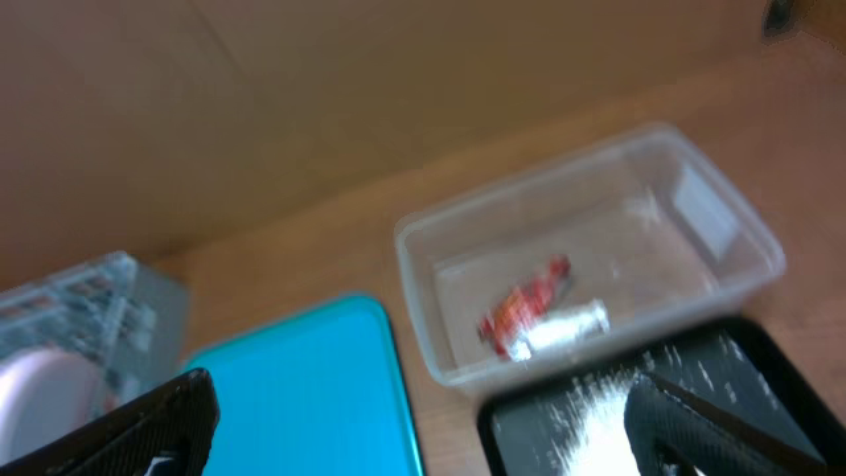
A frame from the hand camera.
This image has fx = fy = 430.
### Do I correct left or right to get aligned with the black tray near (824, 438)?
right

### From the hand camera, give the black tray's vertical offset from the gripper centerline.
down by 22.7 cm

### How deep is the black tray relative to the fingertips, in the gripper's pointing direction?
18.2 cm

